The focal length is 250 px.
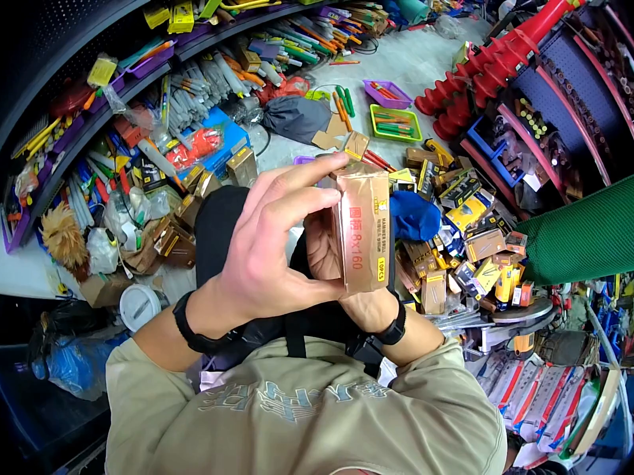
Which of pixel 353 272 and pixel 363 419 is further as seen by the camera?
pixel 363 419

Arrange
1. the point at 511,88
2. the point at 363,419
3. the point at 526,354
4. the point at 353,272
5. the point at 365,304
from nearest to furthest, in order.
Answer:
the point at 353,272, the point at 363,419, the point at 365,304, the point at 526,354, the point at 511,88

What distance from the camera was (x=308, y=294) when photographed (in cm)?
19.4

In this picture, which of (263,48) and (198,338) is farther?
(263,48)

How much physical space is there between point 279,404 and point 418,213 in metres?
0.837

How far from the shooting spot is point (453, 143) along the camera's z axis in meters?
1.186

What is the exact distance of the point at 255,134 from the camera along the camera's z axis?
105.6 centimetres

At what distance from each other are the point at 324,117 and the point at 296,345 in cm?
103.2

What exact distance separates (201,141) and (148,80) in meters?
0.337

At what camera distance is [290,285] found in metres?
0.185

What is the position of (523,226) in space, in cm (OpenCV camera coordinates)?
(108.8, -5.3, 94.8)

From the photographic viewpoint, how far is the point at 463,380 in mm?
261

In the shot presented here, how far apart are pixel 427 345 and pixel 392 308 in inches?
4.26

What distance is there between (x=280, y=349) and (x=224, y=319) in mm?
236

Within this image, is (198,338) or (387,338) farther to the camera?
(387,338)

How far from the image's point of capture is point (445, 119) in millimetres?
1133

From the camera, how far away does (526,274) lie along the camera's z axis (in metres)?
0.873

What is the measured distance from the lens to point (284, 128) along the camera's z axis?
1.012m

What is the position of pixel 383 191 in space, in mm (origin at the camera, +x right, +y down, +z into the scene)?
(44, -30, 153)

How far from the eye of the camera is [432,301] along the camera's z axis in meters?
0.895

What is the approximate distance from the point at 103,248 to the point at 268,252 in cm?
82.0

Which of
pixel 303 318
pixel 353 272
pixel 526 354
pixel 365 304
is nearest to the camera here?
pixel 353 272

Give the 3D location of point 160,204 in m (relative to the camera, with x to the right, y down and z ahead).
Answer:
(-0.526, -0.108, 0.690)
